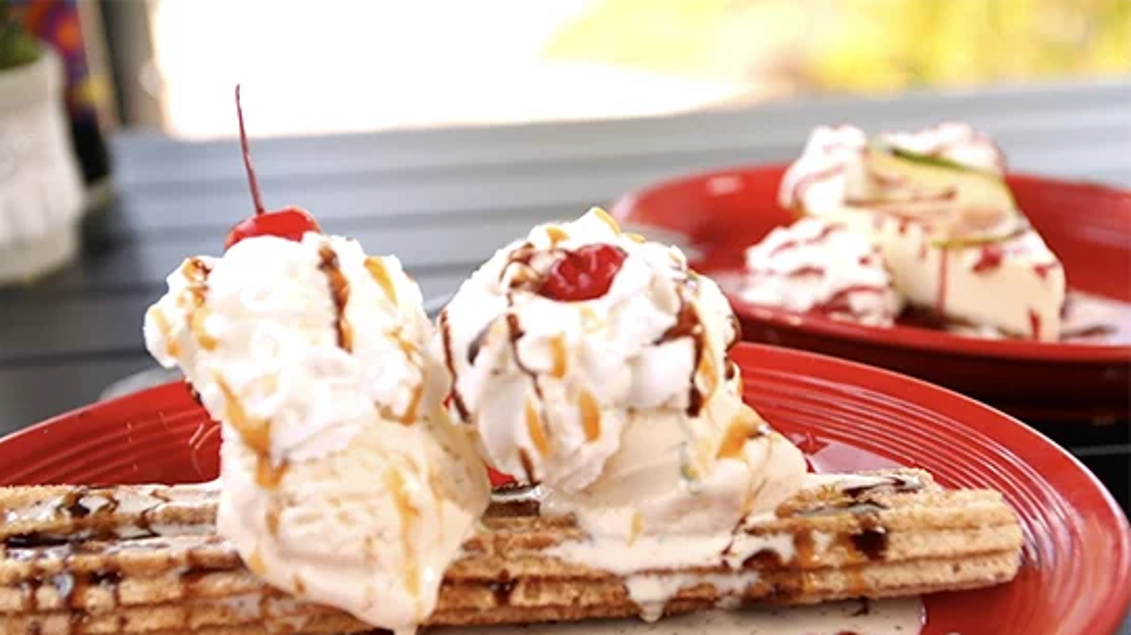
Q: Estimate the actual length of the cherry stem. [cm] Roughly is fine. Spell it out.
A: Three centimetres
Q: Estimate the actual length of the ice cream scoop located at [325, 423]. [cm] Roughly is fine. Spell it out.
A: Nine centimetres
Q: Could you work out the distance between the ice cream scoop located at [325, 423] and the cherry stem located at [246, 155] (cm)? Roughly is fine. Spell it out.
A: Seven centimetres
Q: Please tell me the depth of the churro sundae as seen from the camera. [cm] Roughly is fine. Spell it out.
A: Forty-four centimetres
